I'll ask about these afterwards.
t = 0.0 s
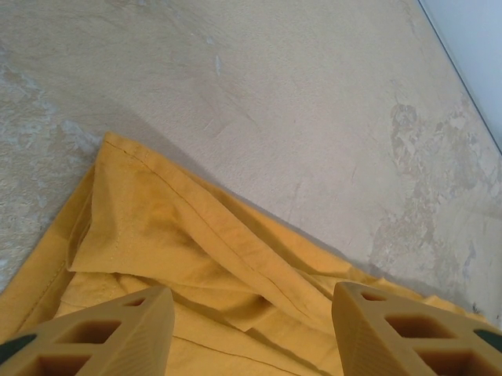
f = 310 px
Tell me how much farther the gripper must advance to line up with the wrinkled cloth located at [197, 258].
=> 78 millimeters
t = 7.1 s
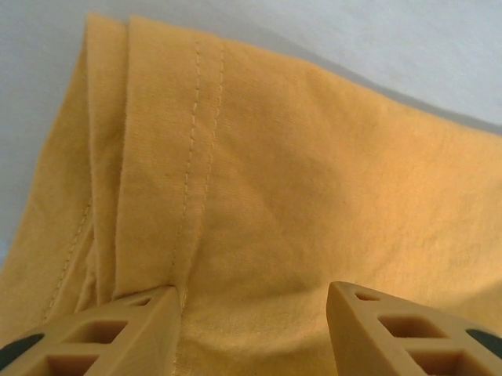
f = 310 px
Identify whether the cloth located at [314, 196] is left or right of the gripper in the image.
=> Right
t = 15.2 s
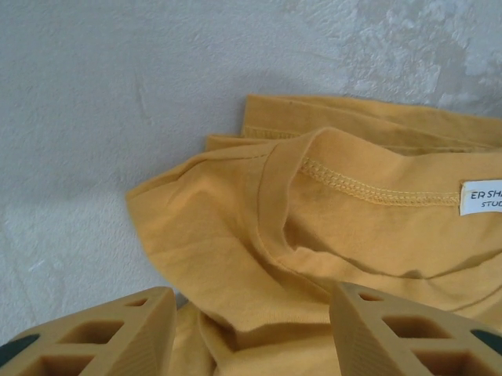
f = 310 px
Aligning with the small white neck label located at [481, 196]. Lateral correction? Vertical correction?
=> Right by 114 millimeters, up by 2 millimeters
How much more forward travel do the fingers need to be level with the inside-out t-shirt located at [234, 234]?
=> 38 millimeters
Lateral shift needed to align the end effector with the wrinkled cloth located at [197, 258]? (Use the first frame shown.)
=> Left by 32 millimeters
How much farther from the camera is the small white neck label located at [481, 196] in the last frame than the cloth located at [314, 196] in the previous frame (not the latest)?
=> 47 millimeters
